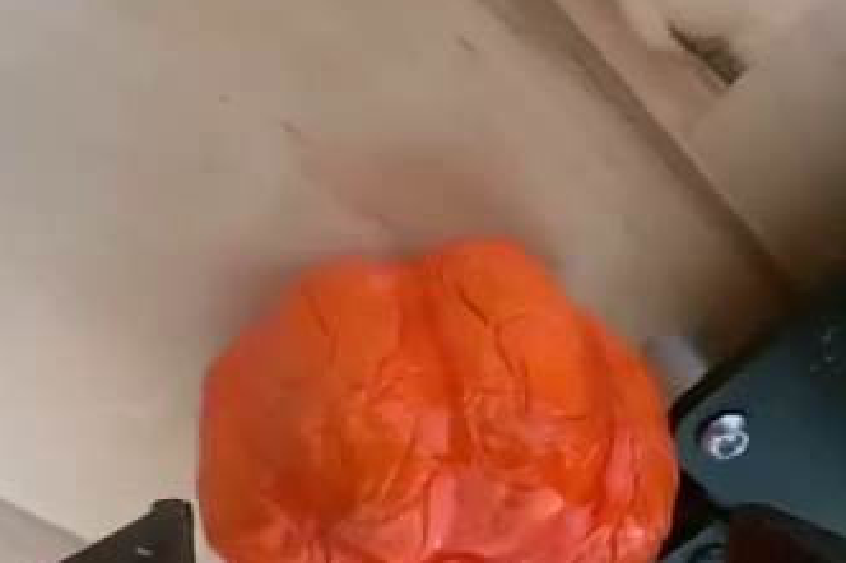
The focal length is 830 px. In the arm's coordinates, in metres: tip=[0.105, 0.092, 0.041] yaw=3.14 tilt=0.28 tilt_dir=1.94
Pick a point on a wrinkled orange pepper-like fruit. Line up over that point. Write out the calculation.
Wrinkled orange pepper-like fruit: pixel (429, 459)
Spot straight below the gripper: (468, 511)
Error right in the picture ≈ -0.005 m
Error up in the picture ≈ 0.007 m
Picture right, in the arm's axes = (cos(yaw), sin(yaw)) = (cos(3.14), sin(3.14)) = (-1.000, 0.002)
Picture up, in the arm's axes = (-sin(yaw), cos(yaw)) = (-0.002, -1.000)
Move = error right * picture right + error up * picture up = -0.005 * (-1.000, 0.002) + 0.007 * (-0.002, -1.000) = (0.005, -0.007) m
Target = tip + move = (0.105, 0.092) + (0.005, -0.007) = (0.110, 0.085) m
Length of the move = sqrt(0.005^2 + (-0.007)^2) = 0.009 m
Lined up before moving (within 0.02 m)? 0.009 < 0.02, so yes
